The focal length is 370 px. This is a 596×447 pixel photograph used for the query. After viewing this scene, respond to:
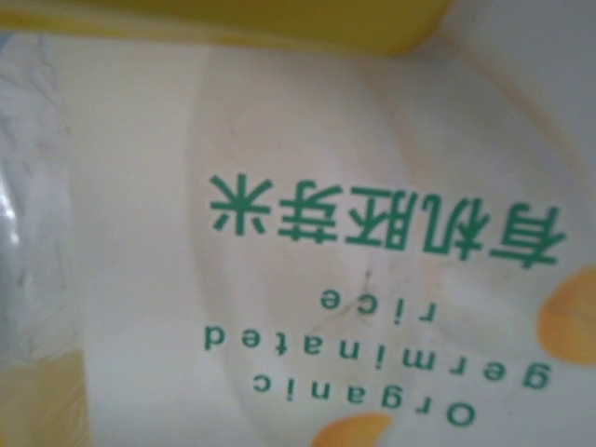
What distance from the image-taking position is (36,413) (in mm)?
67

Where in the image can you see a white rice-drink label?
(372, 242)

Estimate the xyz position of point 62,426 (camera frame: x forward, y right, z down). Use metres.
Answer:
(0.074, -0.047, 0.041)

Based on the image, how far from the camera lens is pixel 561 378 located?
0.220 ft

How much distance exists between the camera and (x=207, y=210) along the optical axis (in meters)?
0.096

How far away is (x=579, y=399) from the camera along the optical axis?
0.064 m

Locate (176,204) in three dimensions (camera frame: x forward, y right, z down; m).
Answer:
(0.097, -0.031, -0.005)

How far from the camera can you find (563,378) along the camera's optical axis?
0.067 meters

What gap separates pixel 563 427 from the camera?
2.65 inches

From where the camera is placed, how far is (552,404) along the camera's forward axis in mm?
68

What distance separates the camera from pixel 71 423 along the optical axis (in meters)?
0.076
